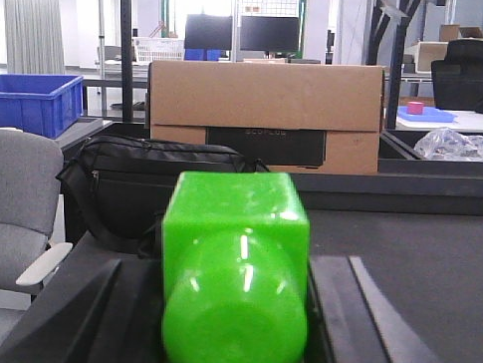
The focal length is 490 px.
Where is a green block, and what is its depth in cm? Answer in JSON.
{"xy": [234, 251], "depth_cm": 8.5}
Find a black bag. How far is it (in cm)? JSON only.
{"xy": [142, 195], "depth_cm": 81.0}
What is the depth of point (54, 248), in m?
1.126
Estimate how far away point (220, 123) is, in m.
0.965
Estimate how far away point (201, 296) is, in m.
0.079
